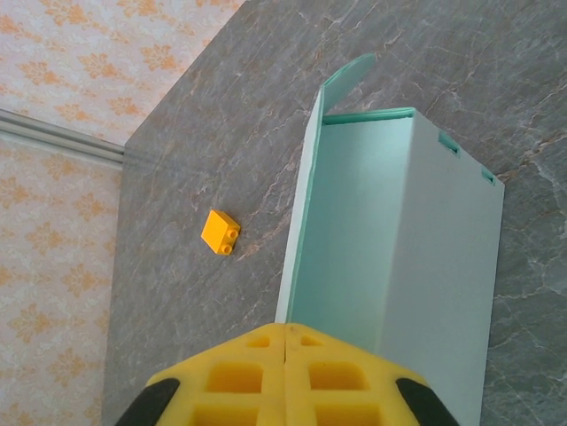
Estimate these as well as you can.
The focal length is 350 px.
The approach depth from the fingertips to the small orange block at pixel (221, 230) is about 22.1 cm.
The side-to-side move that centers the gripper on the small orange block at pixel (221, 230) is 6.3 cm to the left.
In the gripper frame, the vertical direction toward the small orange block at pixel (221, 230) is down.
